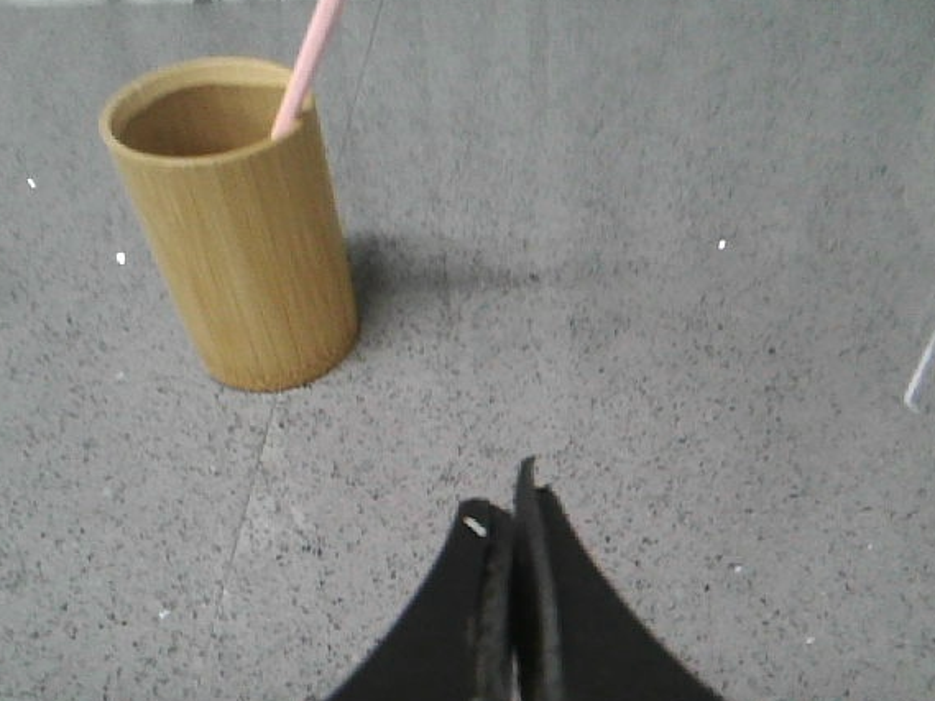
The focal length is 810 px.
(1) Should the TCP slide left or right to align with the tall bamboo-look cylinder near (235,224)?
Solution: left
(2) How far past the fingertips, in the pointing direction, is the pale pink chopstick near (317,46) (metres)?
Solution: approximately 0.205 m
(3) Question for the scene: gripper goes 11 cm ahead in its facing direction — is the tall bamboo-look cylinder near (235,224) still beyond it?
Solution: yes
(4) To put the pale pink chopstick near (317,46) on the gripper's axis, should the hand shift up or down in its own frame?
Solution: up
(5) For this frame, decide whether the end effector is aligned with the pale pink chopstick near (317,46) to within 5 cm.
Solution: no
